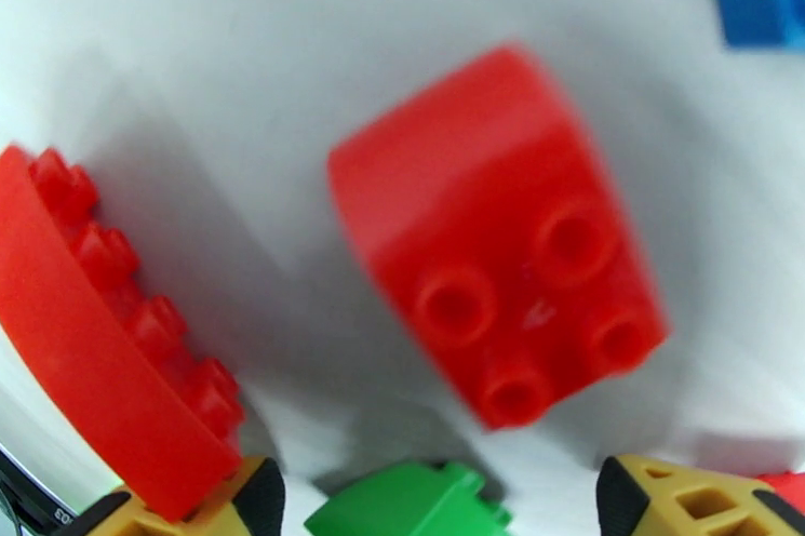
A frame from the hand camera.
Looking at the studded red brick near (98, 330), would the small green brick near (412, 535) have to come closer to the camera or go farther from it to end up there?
Closer.
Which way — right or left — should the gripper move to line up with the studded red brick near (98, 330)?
Left.
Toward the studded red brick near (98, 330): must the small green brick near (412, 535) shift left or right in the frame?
Left.
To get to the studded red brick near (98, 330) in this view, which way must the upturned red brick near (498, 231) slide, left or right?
Left.
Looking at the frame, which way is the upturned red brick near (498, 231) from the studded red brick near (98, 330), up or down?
Up.
